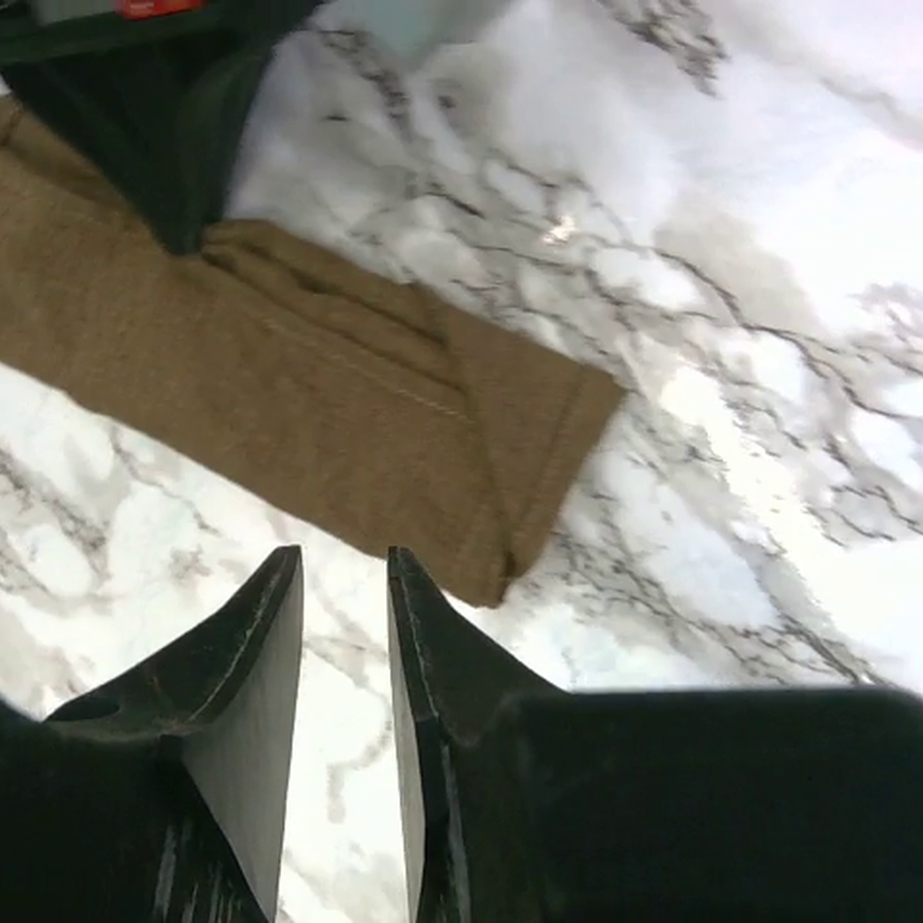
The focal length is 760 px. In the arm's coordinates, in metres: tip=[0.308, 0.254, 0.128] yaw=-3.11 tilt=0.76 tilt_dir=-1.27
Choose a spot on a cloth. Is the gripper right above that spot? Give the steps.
Cloth: at (397, 422)
Where the gripper would land: (431, 484)
Offset right in the image ~ -0.010 m
Offset up in the image ~ 0.020 m
Image right, in the arm's axes = (cos(yaw), sin(yaw)) = (cos(-3.11), sin(-3.11)) = (-1.000, -0.032)
Image up, in the arm's axes = (-sin(yaw), cos(yaw)) = (0.032, -1.000)
Move = offset right * image right + offset up * image up = -0.010 * (-1.000, -0.032) + 0.020 * (0.032, -1.000) = (0.011, -0.020) m
Target = tip + move = (0.308, 0.254) + (0.011, -0.020) = (0.319, 0.234) m
Length of the move = sqrt(0.011**2 + (-0.020)**2) = 0.023 m
Lined up (within 0.02 m)? 0.023 >= 0.02, so no
